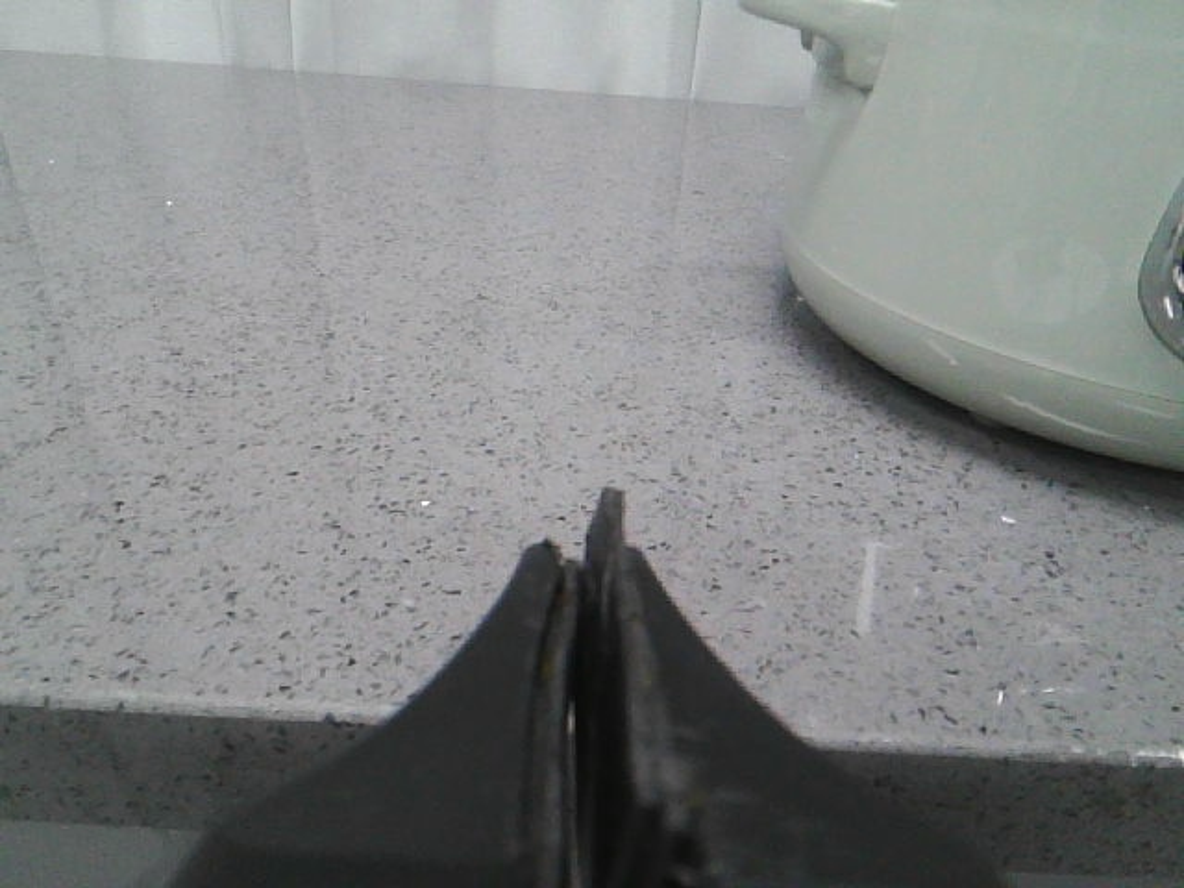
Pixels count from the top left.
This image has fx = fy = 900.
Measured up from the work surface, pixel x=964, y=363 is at 3.0 centimetres.
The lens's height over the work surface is 14.5 centimetres.
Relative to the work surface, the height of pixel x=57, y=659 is 0.0 centimetres.
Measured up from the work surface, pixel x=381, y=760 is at 8.8 centimetres.
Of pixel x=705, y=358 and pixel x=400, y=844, pixel x=705, y=358 is lower.
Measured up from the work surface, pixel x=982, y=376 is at 2.8 centimetres.
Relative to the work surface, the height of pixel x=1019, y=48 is 11.5 centimetres.
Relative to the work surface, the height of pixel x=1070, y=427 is 1.9 centimetres.
